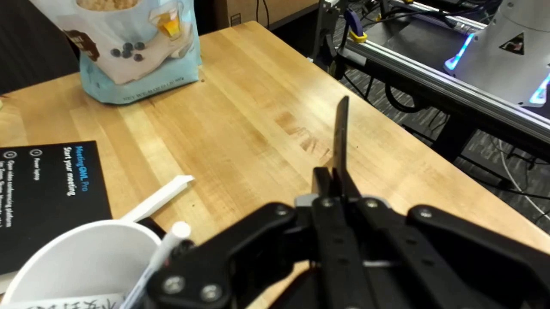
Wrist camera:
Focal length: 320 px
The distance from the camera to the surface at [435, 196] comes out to 33.4 cm.
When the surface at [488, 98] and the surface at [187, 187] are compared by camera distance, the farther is the surface at [488, 98].
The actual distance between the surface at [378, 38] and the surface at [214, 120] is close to 52.4 cm.
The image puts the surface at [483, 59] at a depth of 56.6 cm.
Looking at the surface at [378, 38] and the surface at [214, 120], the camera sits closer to the surface at [214, 120].
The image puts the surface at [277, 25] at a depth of 115.5 cm.
